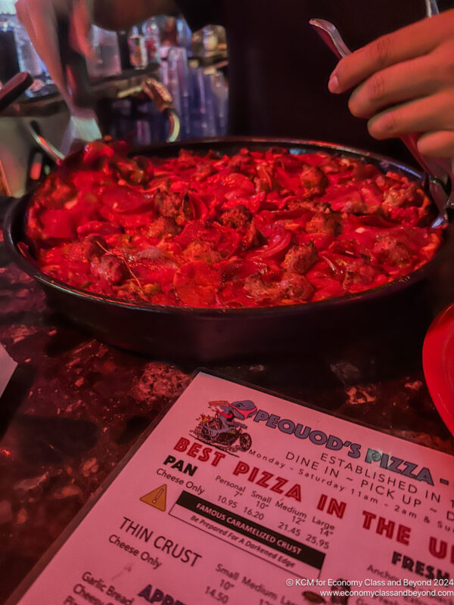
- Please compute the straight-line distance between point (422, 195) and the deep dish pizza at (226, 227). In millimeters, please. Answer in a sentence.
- Point (422, 195) and the deep dish pizza at (226, 227) sit about 136 millimeters from each other.
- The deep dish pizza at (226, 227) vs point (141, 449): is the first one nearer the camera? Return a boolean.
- false
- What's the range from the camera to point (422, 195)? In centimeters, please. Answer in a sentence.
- Seen from the camera, point (422, 195) lies at a depth of 42.4 centimeters.
